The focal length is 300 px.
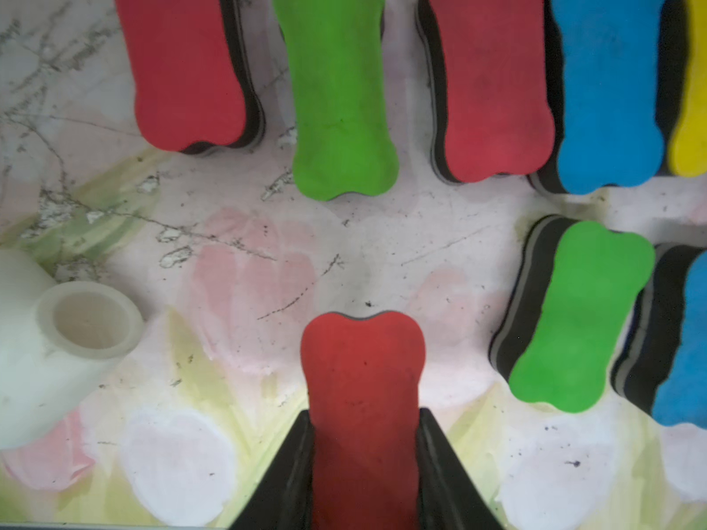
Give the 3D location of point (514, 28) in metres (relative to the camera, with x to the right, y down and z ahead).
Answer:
(0.053, -0.072, 0.093)

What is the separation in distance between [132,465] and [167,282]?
0.096 m

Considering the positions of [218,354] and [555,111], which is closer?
[555,111]

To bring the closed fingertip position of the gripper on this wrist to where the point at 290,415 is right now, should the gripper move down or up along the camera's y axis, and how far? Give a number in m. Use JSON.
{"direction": "down", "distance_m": 0.021}

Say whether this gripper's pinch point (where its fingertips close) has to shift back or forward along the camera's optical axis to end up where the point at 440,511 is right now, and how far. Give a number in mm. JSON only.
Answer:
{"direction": "back", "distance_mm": 32}

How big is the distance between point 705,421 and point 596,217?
0.091m

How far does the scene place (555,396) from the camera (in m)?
0.120

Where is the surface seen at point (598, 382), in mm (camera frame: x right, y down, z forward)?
(99, 44, 118)

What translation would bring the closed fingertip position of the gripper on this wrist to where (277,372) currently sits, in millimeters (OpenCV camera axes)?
(-39, 0, 48)

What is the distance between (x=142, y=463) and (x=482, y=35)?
0.760 feet

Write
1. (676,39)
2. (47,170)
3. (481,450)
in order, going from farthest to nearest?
1. (481,450)
2. (47,170)
3. (676,39)

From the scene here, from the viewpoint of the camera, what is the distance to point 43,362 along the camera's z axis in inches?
4.13

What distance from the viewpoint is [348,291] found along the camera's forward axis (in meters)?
0.134

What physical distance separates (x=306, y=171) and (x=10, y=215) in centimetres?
13.4

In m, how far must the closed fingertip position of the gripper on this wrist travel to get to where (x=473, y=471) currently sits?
0.095

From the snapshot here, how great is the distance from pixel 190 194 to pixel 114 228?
37 millimetres

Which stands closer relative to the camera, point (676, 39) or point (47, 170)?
point (676, 39)

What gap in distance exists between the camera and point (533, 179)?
0.384 ft

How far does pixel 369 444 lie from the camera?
0.268ft

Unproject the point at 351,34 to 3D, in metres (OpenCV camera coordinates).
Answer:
(0.000, -0.069, 0.094)

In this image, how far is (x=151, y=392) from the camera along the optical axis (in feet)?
0.488

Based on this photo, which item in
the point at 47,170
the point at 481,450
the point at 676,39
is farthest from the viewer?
the point at 481,450

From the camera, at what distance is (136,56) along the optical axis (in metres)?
0.098

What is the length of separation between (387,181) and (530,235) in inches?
2.77

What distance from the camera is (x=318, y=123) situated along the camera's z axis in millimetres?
100

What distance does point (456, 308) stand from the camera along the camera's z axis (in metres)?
0.134

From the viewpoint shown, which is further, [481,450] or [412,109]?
[481,450]
